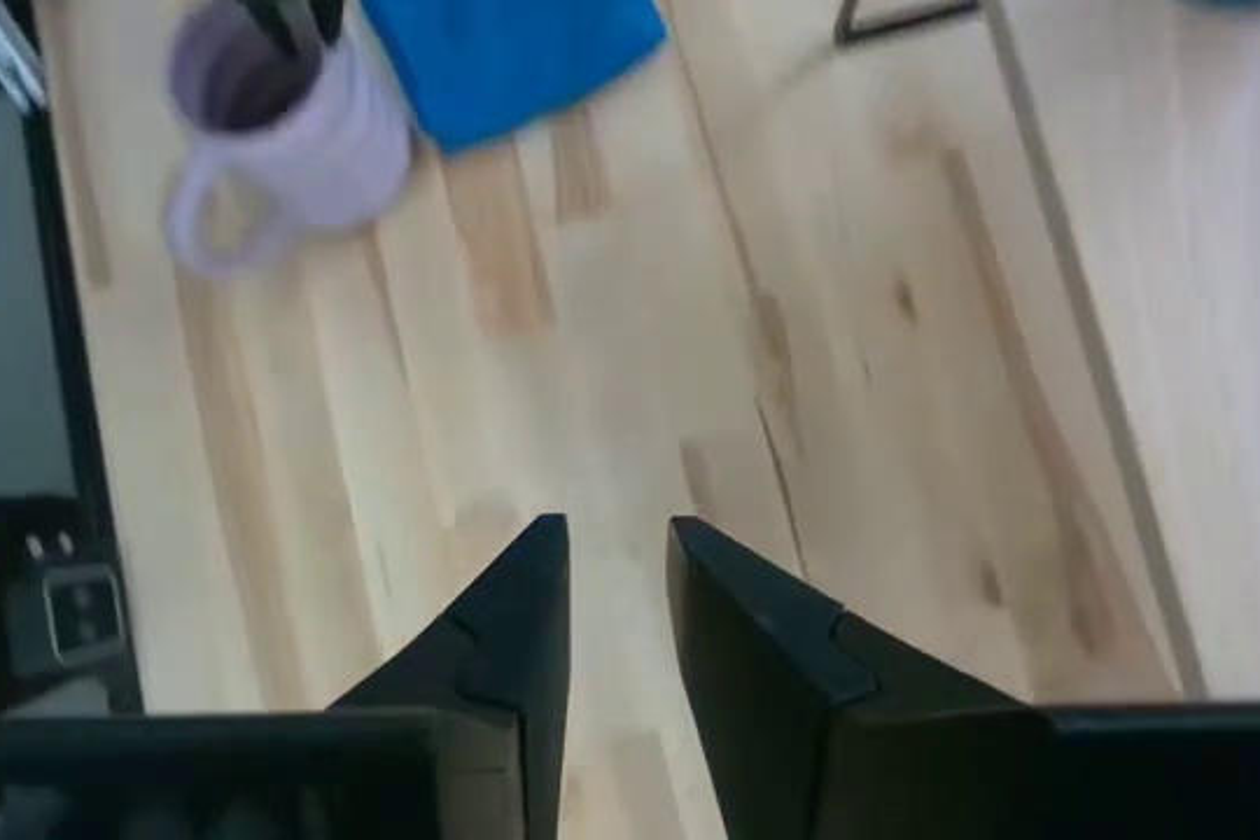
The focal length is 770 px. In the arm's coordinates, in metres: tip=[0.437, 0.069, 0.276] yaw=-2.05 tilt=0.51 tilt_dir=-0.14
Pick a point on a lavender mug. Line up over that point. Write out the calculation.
Lavender mug: pixel (276, 129)
Where the gripper would land: (688, 522)
Offset right in the picture ≈ -0.167 m
Offset up in the picture ≈ 0.166 m
Picture right, in the arm's axes = (cos(yaw), sin(yaw)) = (cos(-2.05), sin(-2.05)) = (-0.461, -0.887)
Picture up, in the arm's axes = (-sin(yaw), cos(yaw)) = (0.887, -0.461)
Move = offset right × picture right + offset up × picture up = -0.167 × (-0.461, -0.887) + 0.166 × (0.887, -0.461) = (0.224, 0.072) m
New position = tip + move = (0.437, 0.069) + (0.224, 0.072) = (0.661, 0.141) m
Distance to move = √(0.224² + 0.072²) = 0.235 m
Already lined up (within 0.02 m)? 0.235 ≥ 0.02, so no
